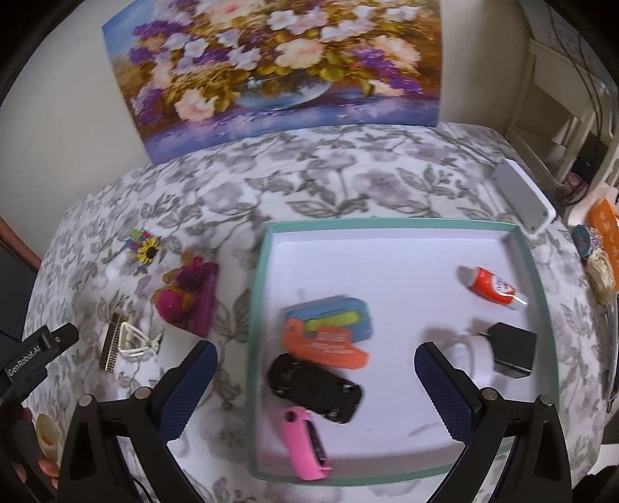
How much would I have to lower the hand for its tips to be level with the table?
75 millimeters.
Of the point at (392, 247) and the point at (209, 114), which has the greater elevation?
The point at (209, 114).
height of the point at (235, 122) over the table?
35 millimeters.
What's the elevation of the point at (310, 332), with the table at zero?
23 millimeters.
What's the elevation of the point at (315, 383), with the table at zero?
28 millimeters.
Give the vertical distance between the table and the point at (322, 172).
0 millimeters.
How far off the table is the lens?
206 millimeters.
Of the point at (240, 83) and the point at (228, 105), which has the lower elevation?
The point at (228, 105).
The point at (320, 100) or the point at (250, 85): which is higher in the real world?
The point at (250, 85).
